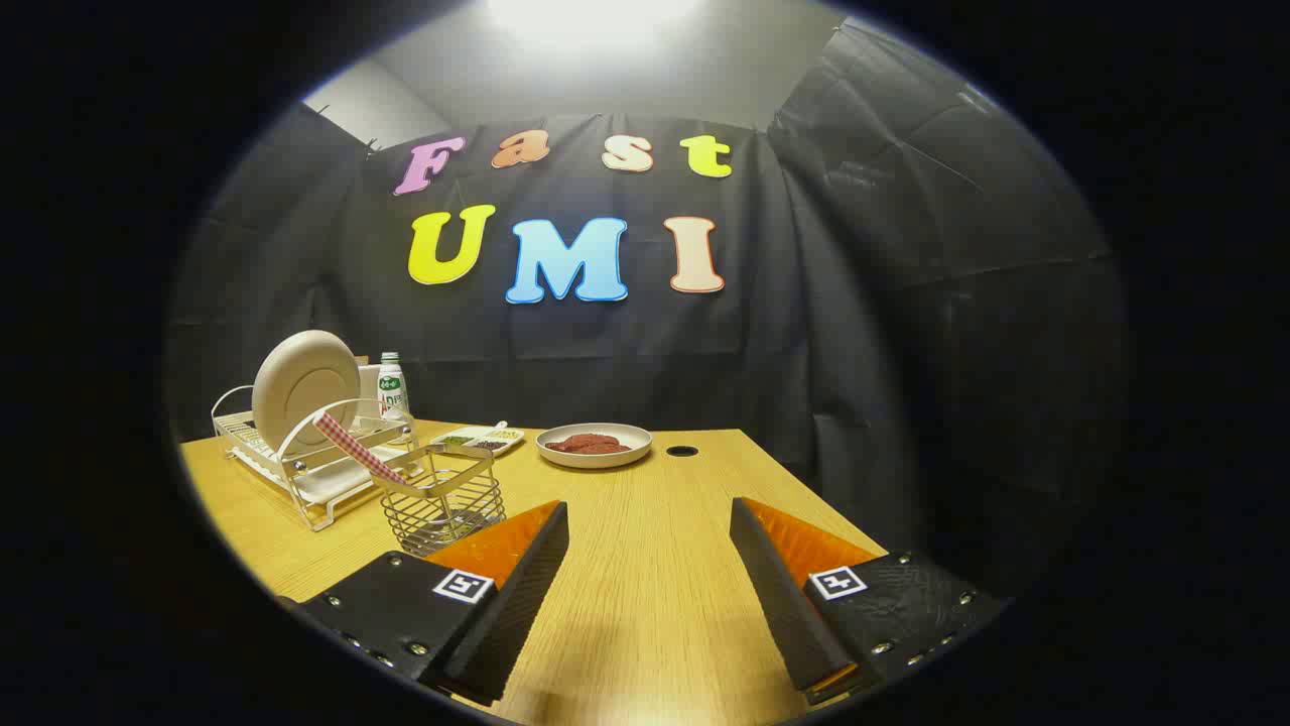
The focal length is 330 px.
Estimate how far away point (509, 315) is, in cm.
83.3
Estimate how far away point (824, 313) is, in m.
0.829
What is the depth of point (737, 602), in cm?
16.8
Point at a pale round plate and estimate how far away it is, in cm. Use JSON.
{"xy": [633, 437], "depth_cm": 58.5}
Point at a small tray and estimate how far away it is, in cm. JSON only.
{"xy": [477, 437], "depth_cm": 55.2}
